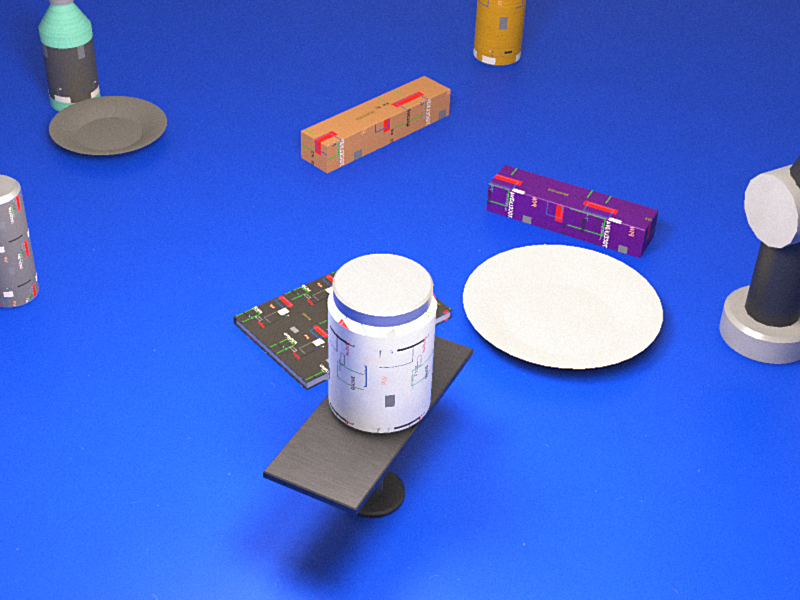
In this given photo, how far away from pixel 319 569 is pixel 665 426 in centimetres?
36.6

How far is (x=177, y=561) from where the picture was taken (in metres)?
1.054

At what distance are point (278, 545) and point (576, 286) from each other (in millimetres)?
467

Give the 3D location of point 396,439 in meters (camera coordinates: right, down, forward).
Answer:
(-0.003, 0.112, 1.023)

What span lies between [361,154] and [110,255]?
1.129 feet

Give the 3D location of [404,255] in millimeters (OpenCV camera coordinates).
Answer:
(5, -49, 1402)

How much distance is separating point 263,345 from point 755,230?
0.493 meters

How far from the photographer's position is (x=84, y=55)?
158.4cm

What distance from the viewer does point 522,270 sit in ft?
4.484

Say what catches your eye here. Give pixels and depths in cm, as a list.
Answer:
- box (572, 210): 141.8 cm
- jar (381, 343): 96.2 cm

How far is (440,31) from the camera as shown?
1.836 metres

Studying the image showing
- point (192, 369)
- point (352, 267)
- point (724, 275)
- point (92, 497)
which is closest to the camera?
point (352, 267)

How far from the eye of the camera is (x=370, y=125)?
1544 mm

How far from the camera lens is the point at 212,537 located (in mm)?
1076

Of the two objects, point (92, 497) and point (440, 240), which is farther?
point (440, 240)

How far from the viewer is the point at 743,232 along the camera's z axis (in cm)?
145.8

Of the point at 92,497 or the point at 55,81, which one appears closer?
the point at 92,497

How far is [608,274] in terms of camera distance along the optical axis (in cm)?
136.0
